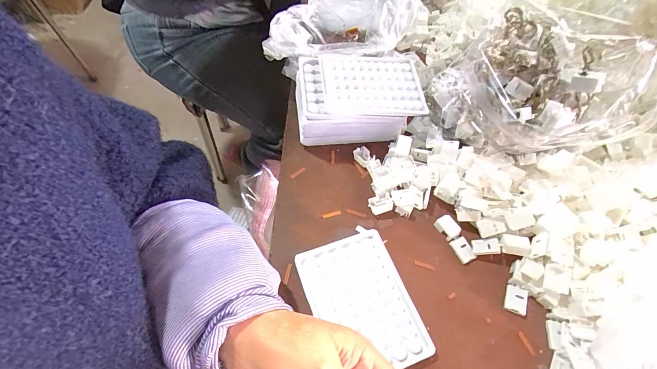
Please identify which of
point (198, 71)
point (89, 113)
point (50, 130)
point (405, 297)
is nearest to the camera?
point (50, 130)

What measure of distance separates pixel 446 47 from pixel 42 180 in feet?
1.837

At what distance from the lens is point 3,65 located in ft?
0.553

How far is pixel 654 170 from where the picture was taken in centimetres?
35.1

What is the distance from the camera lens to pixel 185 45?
2.341 feet

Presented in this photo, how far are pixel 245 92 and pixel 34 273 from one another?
666 mm

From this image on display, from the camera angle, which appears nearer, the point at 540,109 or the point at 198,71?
the point at 540,109

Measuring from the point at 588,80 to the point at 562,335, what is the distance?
0.878 ft

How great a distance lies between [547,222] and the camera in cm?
33.3

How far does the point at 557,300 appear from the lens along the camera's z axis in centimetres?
31.5

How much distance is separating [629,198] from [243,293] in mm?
406

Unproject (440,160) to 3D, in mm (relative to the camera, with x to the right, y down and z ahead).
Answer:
(140, -30, 395)

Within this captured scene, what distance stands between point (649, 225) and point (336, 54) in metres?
0.397

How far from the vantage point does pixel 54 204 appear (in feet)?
0.596

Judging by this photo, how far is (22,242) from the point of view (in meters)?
0.169

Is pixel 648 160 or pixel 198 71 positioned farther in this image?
pixel 198 71

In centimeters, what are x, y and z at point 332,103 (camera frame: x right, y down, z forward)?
(0.5, -9.7, 38.0)

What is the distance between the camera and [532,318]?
0.321m

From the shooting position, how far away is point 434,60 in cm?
50.2

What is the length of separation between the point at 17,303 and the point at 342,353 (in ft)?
0.634

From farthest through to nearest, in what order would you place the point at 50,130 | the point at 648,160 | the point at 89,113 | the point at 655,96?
the point at 655,96 → the point at 648,160 → the point at 89,113 → the point at 50,130

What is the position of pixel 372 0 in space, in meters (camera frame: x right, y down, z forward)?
(0.066, -0.276, 0.474)

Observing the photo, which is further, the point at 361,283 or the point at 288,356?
the point at 361,283
